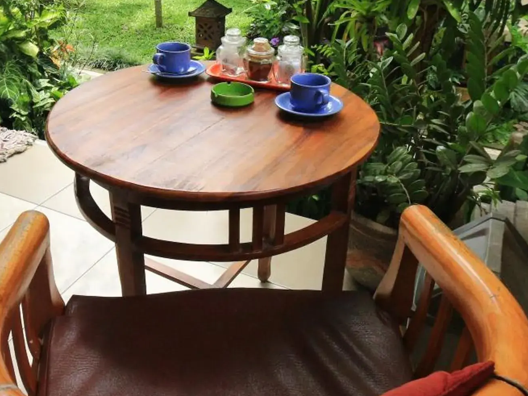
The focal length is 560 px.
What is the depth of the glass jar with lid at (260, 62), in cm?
158.6
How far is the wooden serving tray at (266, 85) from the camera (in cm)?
159.5
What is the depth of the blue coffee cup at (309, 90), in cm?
136.6
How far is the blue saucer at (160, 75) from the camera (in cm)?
161.6
